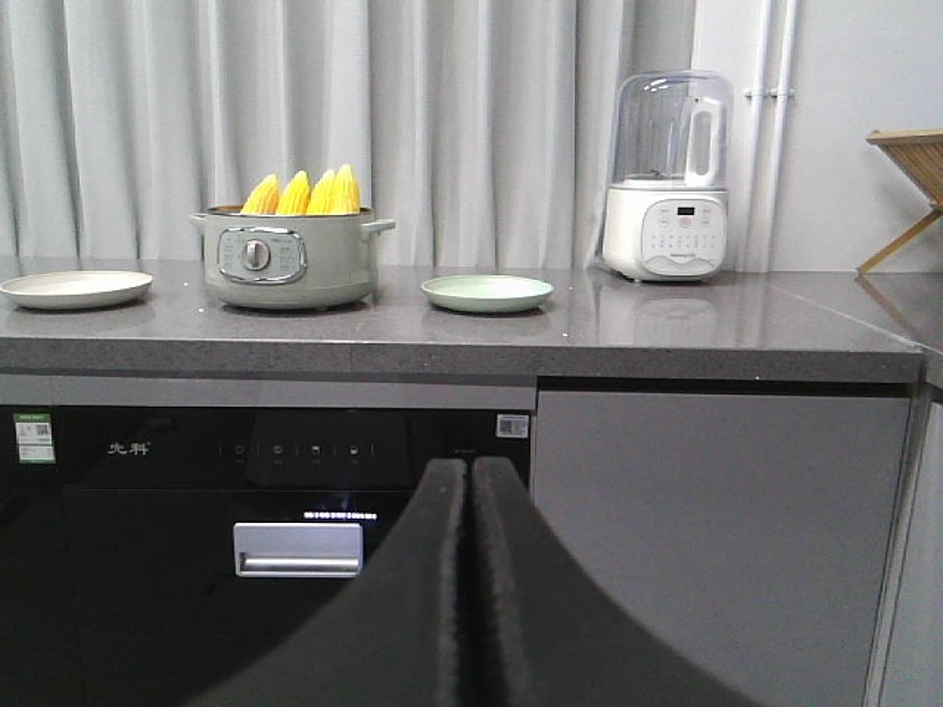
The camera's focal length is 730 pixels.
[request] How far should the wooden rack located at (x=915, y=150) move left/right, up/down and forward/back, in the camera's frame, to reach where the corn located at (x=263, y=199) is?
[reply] left 1.109 m; down 0.122 m; back 0.205 m
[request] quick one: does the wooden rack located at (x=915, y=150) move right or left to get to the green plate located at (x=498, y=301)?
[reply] left
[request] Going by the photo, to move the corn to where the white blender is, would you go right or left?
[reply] right
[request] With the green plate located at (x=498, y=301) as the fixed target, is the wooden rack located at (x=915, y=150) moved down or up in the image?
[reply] down
